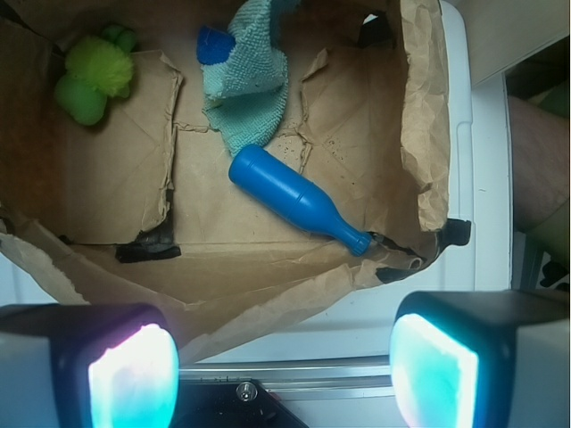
How much does the blue bottle measure along its longest side (cm)? 11.5
Measure how far the green plush toy located at (98, 62) and the teal cloth located at (244, 86) are from each other. Give it in cm. 11.9
How wide is the green plush toy where the fingers would close on it (cm)? 4.9
For a 7 cm opening, is the blue bottle narrow enough? Write 1 for yes and 0 for no. 1
